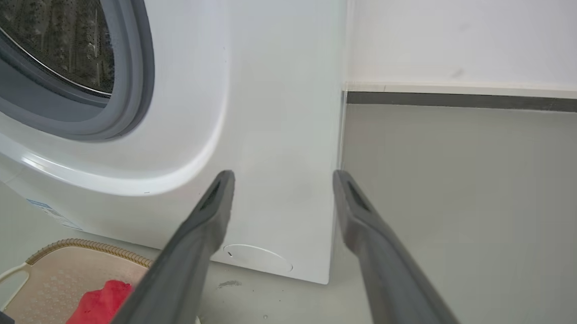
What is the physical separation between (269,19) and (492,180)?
0.647m

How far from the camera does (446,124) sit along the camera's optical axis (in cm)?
71.4

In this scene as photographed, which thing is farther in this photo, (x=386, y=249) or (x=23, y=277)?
(x=23, y=277)

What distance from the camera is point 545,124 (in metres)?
0.669

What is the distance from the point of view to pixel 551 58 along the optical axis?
61.2cm

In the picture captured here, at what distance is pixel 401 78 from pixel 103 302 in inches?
34.45

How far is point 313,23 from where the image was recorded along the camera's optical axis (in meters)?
0.130

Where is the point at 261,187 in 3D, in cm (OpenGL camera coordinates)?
(-2.7, -2.5, -24.7)

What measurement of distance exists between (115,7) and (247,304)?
45.0cm

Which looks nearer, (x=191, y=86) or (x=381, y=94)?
(x=191, y=86)

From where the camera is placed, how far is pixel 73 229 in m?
0.574

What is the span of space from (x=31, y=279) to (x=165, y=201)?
0.941 feet

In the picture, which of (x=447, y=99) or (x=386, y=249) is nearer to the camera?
(x=386, y=249)

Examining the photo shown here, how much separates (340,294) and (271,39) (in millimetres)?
429

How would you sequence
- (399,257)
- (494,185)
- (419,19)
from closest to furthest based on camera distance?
(399,257) < (494,185) < (419,19)

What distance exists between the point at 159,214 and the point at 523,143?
0.842 m

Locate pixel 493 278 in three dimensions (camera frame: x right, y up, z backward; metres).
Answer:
(0.350, -0.199, -0.424)

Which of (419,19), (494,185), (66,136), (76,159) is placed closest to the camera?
(66,136)

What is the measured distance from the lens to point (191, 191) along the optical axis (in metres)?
0.283

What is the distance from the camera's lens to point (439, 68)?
69.9 cm

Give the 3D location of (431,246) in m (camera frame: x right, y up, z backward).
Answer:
(0.271, -0.160, -0.477)

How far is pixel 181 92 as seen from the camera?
0.683 ft

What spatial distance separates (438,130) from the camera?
0.700 meters
